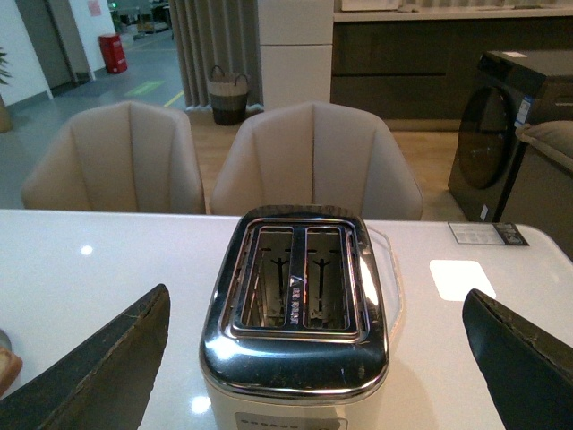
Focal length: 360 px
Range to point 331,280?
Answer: Point 331,280 sits about 426 millimeters away.
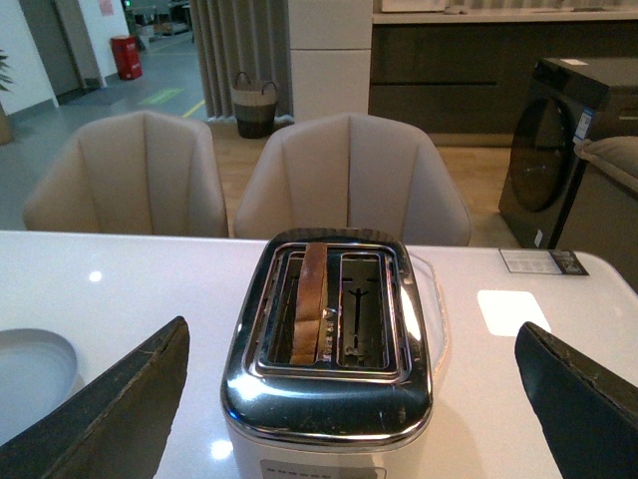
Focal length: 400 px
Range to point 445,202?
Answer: Point 445,202 sits about 841 millimeters away.
